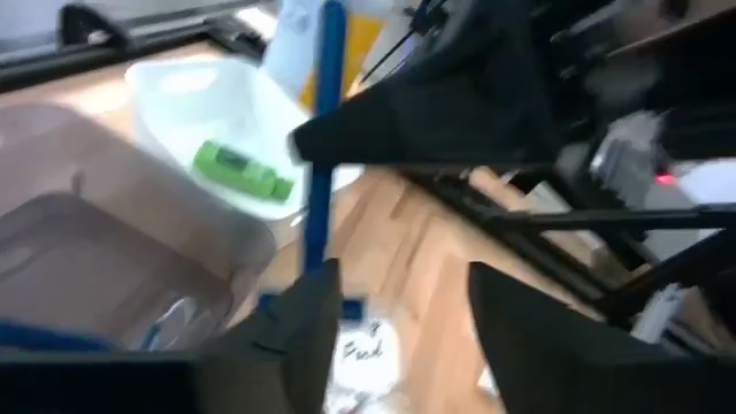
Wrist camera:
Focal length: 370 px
Am I right that the small green bottle @ (223, 166) is wider than 20 mm? Yes or no?
Yes.

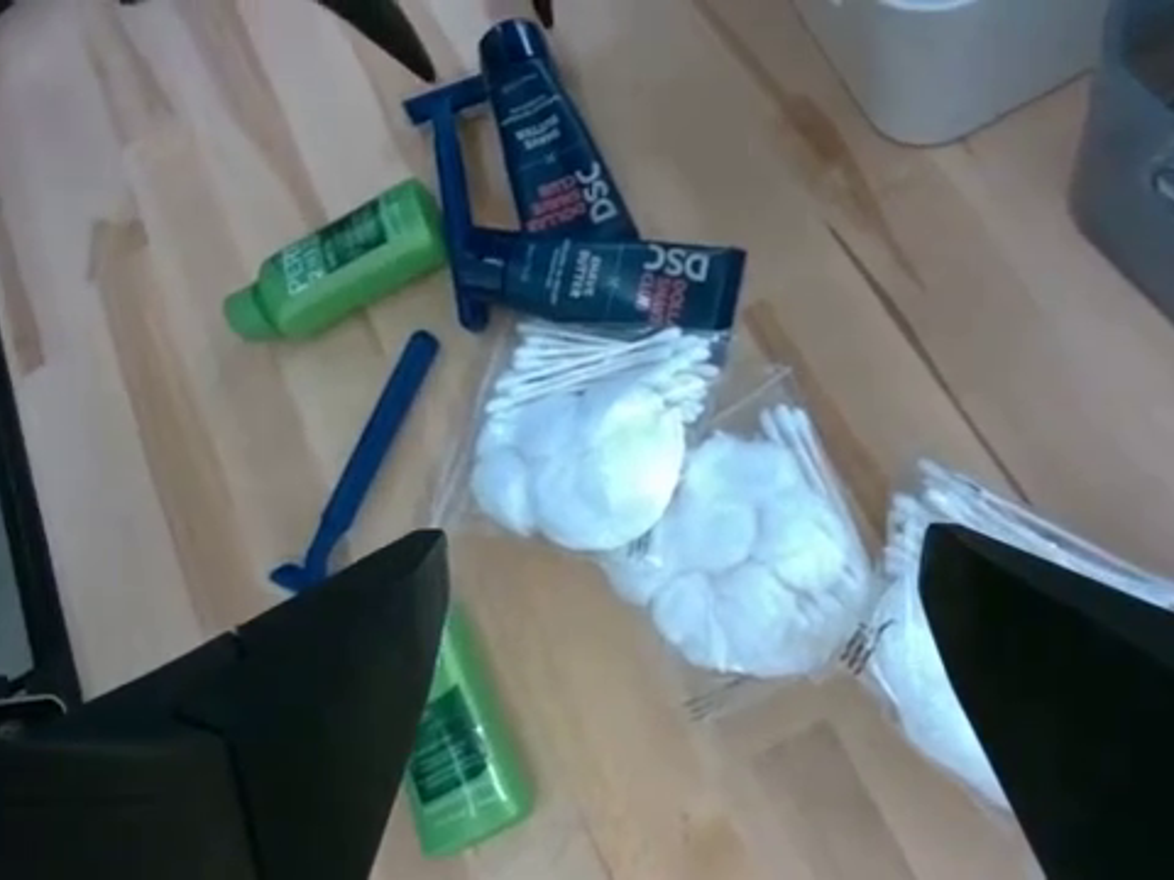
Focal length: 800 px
Am I right that the green bottle @ (377, 248) is wider than 22 mm? Yes or no?
Yes.

